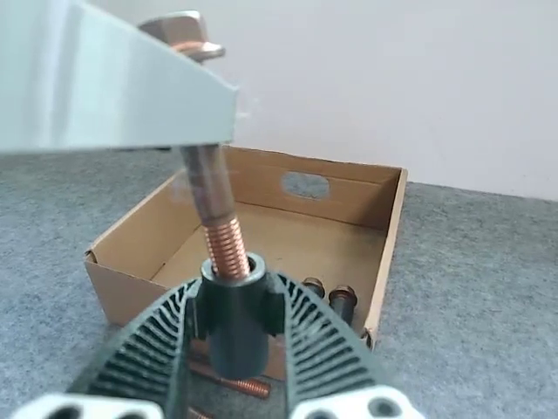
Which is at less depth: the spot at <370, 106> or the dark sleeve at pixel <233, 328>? dark sleeve at pixel <233, 328>
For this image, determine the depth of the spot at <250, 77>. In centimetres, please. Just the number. 43.8
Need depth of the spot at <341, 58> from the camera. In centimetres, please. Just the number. 39.6
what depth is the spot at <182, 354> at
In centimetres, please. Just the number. 9.6
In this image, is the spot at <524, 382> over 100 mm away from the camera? Yep.
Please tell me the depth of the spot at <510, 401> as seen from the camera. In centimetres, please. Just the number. 23.0
